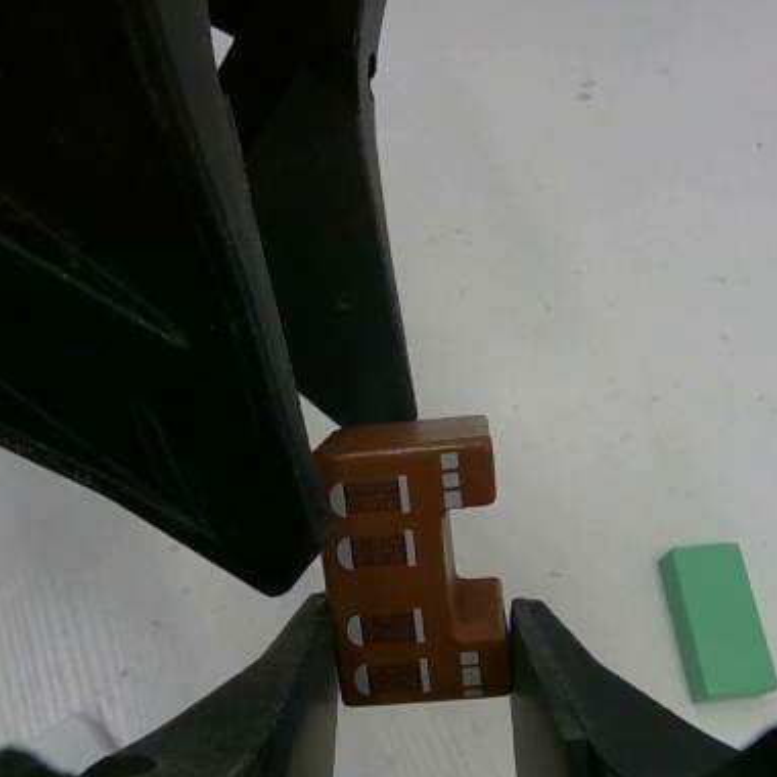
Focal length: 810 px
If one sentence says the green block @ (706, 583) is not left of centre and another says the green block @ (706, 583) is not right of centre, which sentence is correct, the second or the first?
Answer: The first.
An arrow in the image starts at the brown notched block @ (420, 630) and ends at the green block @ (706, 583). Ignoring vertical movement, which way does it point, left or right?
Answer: Right.
